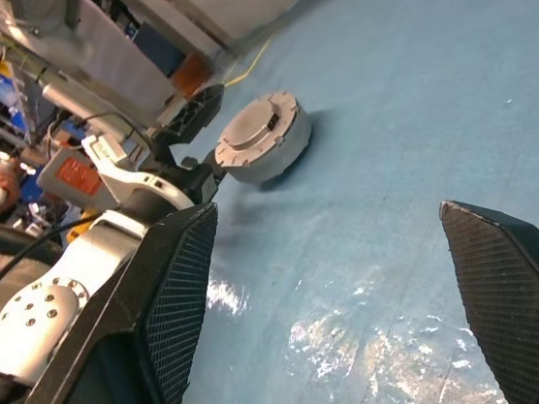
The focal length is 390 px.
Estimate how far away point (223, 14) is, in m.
0.872
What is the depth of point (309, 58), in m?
0.534
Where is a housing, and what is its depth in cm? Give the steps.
Location: (264, 138)
Endpoints: (229, 173), (299, 103)
Span in the image = sqrt((299 - 229)**2 + (173 - 103)**2) = 99 px
True span ~ 9.1 cm
Distance from the camera = focal length * true span / span in the image = 390 * 9.1 / 99 = 35.8 cm
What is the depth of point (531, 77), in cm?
23.2
